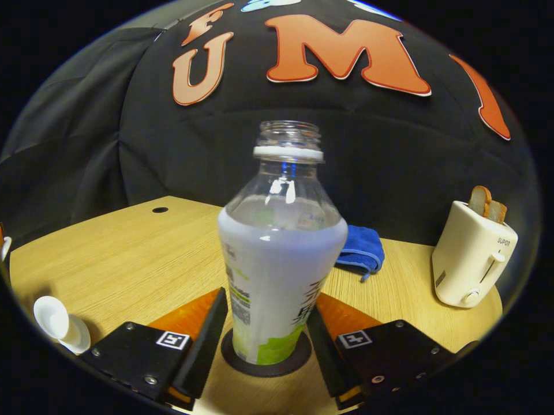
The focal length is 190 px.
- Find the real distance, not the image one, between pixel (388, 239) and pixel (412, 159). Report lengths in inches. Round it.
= 8
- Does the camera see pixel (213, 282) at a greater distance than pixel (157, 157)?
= No
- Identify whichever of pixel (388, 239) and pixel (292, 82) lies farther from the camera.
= pixel (388, 239)
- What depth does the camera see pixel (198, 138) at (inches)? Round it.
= 19
